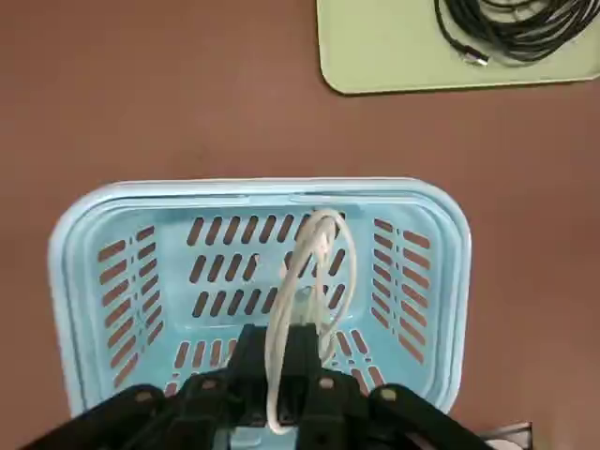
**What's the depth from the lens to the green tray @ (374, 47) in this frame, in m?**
0.425

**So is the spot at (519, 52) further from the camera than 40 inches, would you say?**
Nope.

